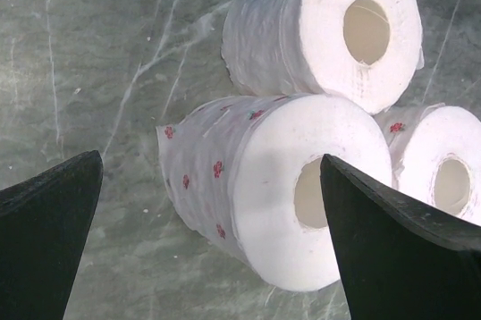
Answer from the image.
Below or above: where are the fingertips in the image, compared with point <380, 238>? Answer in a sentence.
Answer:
In the image, the fingertips are above point <380, 238>.
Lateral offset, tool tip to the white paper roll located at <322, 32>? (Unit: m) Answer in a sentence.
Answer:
The side-to-side move that centers the gripper on the white paper roll located at <322, 32> is 0.061 m to the right.
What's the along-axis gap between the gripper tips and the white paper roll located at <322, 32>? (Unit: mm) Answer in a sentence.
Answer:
Counting only the direction the gripper points, the white paper roll located at <322, 32> is ahead of the jaw tips by 97 mm.
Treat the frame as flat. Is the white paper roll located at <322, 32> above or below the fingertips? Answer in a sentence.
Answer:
In the frame, the white paper roll located at <322, 32> is above the fingertips.
